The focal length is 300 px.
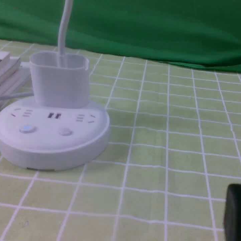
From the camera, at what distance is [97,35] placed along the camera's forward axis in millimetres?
663

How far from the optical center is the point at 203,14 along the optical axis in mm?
604

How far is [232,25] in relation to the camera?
60.4 centimetres

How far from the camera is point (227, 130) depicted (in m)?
0.44

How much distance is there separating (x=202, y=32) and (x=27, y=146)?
44.0 cm

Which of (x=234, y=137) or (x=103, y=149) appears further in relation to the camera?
(x=234, y=137)

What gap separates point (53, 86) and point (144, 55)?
0.31m

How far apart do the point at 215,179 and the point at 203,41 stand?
0.37m

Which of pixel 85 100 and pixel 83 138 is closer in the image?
pixel 83 138

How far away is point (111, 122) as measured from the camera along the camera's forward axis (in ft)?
1.45

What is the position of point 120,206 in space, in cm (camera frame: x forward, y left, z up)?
(31.0, 0.0, -8.7)

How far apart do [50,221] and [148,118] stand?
8.52 inches

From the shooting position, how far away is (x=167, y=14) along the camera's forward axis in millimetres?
616

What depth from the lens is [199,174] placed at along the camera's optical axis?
1.162 feet

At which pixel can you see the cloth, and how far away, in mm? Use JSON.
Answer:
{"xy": [205, 133], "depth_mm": 428}

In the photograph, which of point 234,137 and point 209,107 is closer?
point 234,137

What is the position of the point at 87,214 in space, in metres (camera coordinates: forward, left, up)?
(0.302, 0.032, -0.091)

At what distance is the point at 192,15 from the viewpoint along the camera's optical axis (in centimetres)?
60.9
